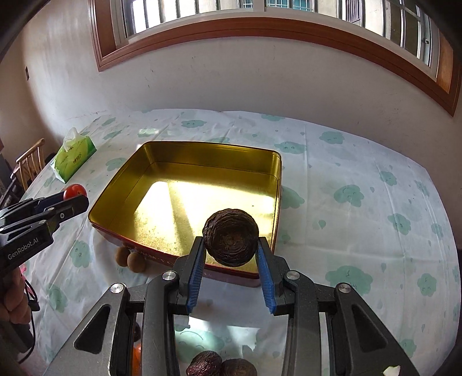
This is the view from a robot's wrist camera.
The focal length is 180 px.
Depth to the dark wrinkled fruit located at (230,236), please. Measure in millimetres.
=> about 110 millimetres
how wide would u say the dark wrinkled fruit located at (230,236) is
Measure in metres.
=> about 0.036 metres
